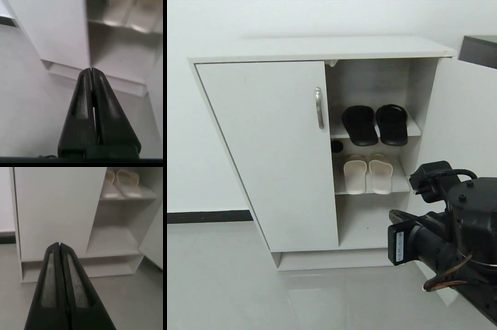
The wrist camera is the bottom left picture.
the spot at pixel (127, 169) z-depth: 91.2cm
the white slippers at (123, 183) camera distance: 80.1cm
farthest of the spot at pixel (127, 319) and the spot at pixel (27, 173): The spot at pixel (127, 319)
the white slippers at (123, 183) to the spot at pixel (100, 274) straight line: 39.4cm
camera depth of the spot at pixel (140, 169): 87.5cm
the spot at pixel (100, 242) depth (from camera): 88.4cm
